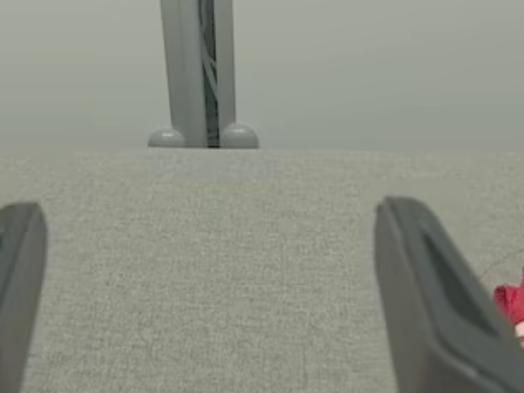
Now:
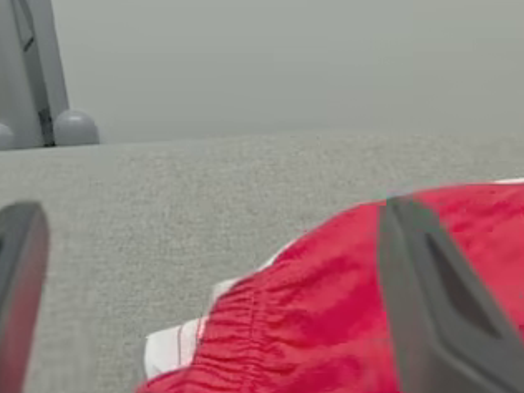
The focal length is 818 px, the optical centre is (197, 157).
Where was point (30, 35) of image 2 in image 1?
[210, 54]
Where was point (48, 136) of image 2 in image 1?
[214, 143]
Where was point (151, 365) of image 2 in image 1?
hidden
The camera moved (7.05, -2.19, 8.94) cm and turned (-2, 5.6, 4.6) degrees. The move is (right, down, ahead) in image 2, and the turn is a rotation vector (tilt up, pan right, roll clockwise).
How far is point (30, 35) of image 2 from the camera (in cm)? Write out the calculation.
Match in image 1: (210, 54)
Lens distortion: small
Without the rotation = (210, 54) rotated by (2, -5.6, -4.6) degrees = (120, 27)
Parallax in x = 120 − 30 = 90 px
Pixels from centre = 120 − 197 = -77 px
Depth = (focal length × move right − pixels from centre × move ahead) ÷ parallax = (818 × 7.05 − (-77) × 8.94) ÷ 90 = (5766.9 − (-688.38)) ÷ 90 = 6455.28 ÷ 90 = 71.7 cm
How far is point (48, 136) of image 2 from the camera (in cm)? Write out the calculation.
Match in image 1: (214, 143)
Lens distortion: small
Without the rotation = (214, 143) rotated by (2, -5.6, -4.6) degrees = (132, 116)
Parallax in x = 132 − 48 = 84 px
Pixels from centre = 132 − 197 = -65 px
Depth = (focal length × move right − pixels from centre × move ahead) ÷ parallax = (818 × 7.05 − (-65) × 8.94) ÷ 84 = (5766.9 − (-581.1)) ÷ 84 = 6348 ÷ 84 = 75.6 cm
